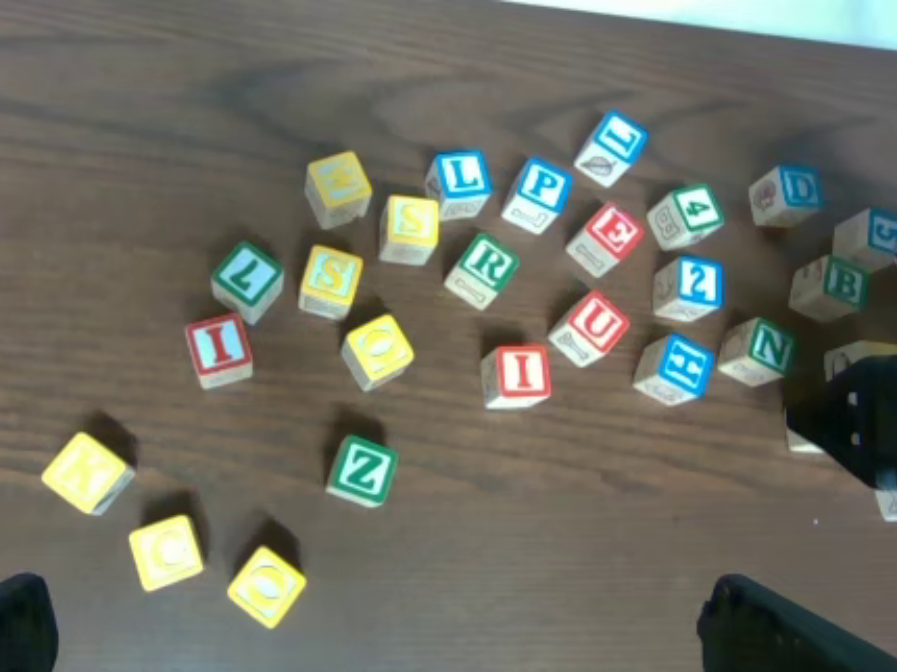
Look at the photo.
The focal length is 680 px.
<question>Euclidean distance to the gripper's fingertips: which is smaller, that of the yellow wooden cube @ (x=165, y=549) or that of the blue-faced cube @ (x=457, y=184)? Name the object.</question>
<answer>the yellow wooden cube</answer>
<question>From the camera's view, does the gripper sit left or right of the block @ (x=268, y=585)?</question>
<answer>right</answer>
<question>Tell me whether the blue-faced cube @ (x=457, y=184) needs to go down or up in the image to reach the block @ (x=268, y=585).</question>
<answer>down</answer>
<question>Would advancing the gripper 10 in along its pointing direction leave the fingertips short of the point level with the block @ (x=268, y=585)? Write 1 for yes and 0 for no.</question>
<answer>0</answer>
